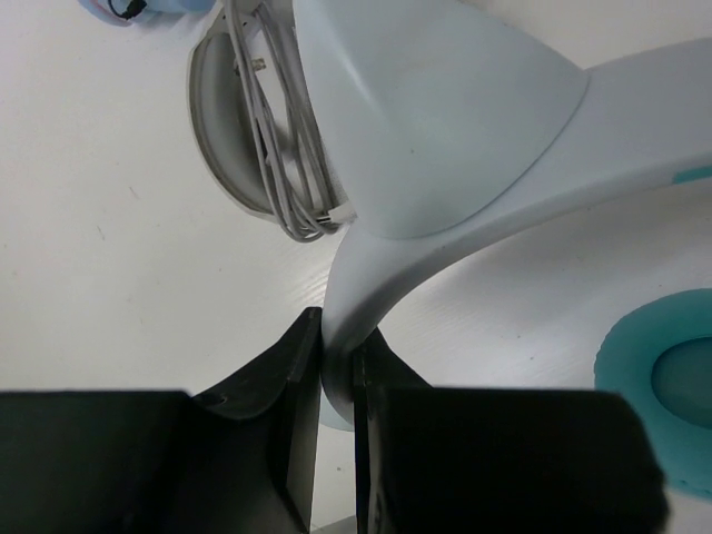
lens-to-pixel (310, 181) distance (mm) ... 361
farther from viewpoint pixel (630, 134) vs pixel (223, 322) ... pixel (223, 322)
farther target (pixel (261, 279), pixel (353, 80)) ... pixel (261, 279)
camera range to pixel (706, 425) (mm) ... 156
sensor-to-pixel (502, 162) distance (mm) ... 77
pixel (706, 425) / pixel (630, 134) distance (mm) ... 143
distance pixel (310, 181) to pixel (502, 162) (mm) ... 296
